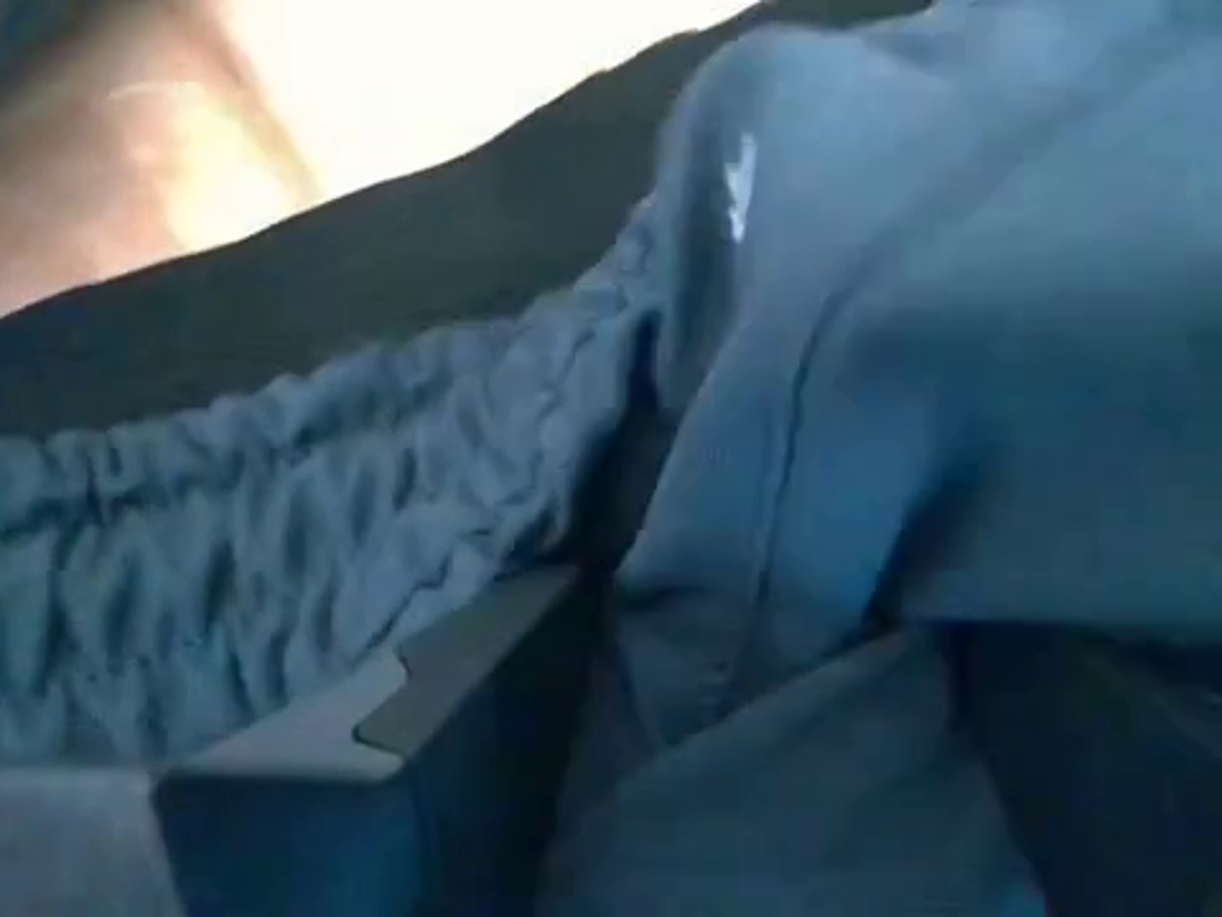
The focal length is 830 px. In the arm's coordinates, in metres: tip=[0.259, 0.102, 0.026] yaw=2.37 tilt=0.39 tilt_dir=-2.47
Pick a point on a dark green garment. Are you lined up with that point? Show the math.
Dark green garment: pixel (772, 635)
Spot straight below the gripper: (777, 601)
Gap right in the image: about -0.004 m
Gap up in the image: about -0.002 m
Image right, in the arm's axes = (cos(yaw), sin(yaw)) = (cos(2.37), sin(2.37)) = (-0.717, 0.697)
Image up, in the arm's axes = (-sin(yaw), cos(yaw)) = (-0.697, -0.717)
Move = gap right * image right + gap up * image up = -0.004 * (-0.717, 0.697) + (-0.002) * (-0.697, -0.717) = (0.004, -0.001) m
Target = tip + move = (0.259, 0.102) + (0.004, -0.001) = (0.263, 0.101) m
Distance to move = sqrt(0.004^2 + (-0.001)^2) = 0.004 m
Lined up (within 0.02 m)? 0.004 < 0.02, so yes
